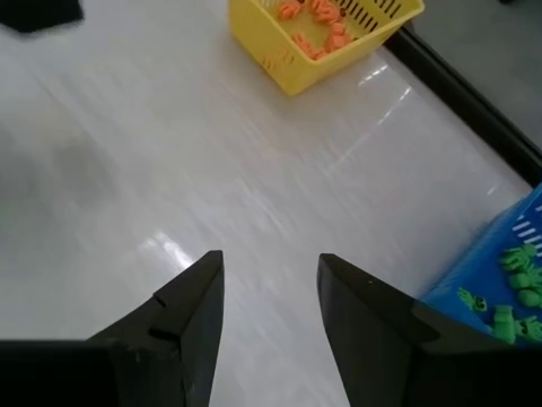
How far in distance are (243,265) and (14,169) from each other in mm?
170

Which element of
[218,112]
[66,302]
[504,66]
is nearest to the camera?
[66,302]

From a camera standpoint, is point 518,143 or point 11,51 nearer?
point 11,51

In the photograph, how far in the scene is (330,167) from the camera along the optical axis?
320 mm

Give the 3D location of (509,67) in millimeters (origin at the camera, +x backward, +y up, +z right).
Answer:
(-1926, 675, 1177)

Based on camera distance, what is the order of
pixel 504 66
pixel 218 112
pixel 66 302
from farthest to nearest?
pixel 504 66 > pixel 218 112 > pixel 66 302

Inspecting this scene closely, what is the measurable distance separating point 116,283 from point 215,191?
0.096 m

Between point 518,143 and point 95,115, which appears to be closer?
point 95,115

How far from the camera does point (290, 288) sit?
0.267 metres

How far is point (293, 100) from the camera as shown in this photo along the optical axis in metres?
0.335

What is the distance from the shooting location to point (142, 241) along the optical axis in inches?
9.61

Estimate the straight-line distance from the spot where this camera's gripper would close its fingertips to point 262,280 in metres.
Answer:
0.157

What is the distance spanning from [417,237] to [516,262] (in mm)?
80

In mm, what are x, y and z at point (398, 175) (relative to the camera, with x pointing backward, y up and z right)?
(-341, 25, 113)

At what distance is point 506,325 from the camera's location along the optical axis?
0.286 metres

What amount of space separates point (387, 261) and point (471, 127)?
0.190 meters

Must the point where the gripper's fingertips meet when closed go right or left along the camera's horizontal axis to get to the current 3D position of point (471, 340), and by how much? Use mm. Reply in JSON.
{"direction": "right", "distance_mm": 32}

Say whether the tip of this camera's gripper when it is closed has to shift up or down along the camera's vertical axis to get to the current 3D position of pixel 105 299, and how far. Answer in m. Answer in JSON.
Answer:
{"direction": "down", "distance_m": 0.042}

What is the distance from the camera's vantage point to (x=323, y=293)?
101mm

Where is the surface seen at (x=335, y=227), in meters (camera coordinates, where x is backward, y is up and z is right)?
(-0.299, -0.019, 0.051)

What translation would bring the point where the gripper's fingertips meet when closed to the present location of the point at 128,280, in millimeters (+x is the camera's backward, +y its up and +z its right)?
(-122, -32, -94)

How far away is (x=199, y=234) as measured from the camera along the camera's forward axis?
259 mm

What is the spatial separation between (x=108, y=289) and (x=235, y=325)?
0.086 metres

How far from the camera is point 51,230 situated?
0.743 ft

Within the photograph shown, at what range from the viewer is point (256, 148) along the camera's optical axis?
0.994 feet

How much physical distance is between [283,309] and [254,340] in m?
0.030
